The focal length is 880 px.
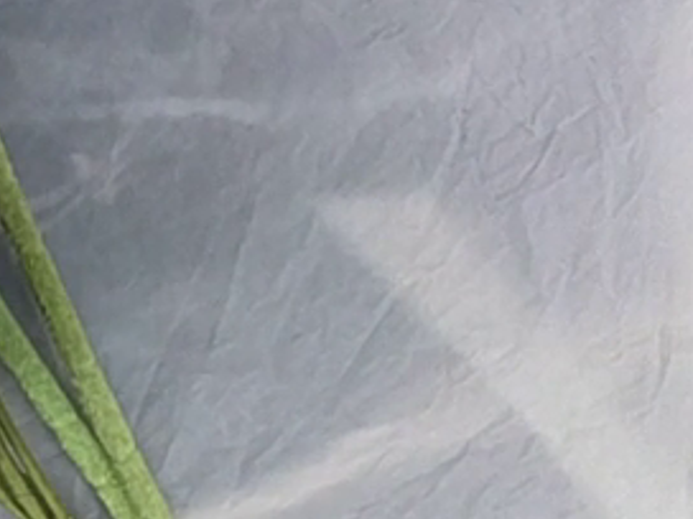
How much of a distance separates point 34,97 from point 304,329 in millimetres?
82

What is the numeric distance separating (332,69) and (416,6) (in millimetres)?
34

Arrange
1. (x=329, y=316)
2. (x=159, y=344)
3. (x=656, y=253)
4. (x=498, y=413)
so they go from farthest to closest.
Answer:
(x=656, y=253)
(x=498, y=413)
(x=329, y=316)
(x=159, y=344)

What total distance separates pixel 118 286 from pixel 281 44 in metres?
0.071

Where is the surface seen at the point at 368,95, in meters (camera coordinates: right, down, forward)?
(0.006, -0.041, 0.220)

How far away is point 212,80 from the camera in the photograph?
0.200 metres

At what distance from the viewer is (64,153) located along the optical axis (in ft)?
0.597

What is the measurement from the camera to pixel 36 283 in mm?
164

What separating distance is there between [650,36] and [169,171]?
170 mm

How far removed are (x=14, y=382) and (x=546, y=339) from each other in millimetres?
144

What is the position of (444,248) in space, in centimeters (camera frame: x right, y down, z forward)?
(2.6, -0.3, 22.8)

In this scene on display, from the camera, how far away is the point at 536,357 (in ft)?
0.792

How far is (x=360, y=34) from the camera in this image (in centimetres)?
22.0

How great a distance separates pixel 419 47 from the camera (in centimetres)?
22.8

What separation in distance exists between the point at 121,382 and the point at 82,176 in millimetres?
46

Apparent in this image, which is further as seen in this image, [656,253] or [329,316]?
[656,253]

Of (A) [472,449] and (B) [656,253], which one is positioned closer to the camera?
(A) [472,449]

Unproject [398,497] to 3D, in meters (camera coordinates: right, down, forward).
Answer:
(0.014, 0.061, 0.219)

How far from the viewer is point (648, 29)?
27.2cm

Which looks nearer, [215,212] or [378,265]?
[215,212]

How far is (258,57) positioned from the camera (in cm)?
20.5

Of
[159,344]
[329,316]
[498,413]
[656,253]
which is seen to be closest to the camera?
[159,344]

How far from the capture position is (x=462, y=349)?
0.752ft
